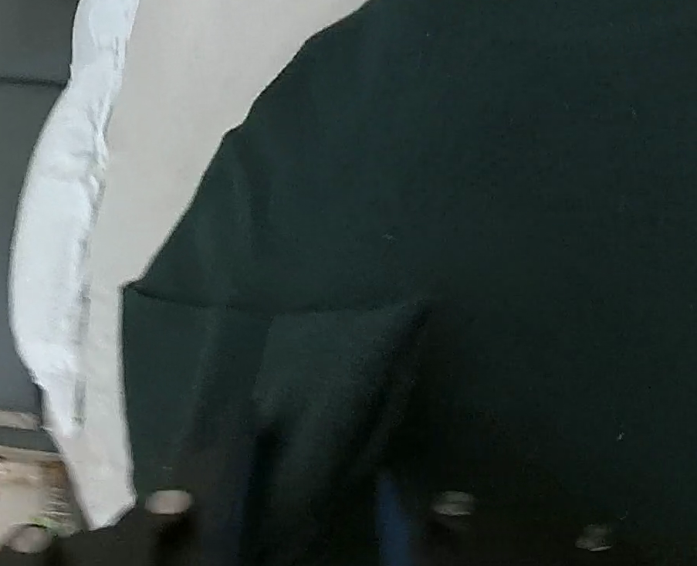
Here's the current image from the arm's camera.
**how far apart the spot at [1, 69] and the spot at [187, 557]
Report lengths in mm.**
1378 mm

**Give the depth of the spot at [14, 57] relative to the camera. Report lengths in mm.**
934 mm

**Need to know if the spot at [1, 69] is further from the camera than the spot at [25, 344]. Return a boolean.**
true

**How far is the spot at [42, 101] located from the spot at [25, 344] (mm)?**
685 mm

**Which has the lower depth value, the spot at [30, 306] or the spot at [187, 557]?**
the spot at [187, 557]

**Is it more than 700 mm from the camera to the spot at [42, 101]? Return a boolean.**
true

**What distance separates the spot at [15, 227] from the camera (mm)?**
993 mm

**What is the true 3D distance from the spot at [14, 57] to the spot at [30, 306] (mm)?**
756 mm

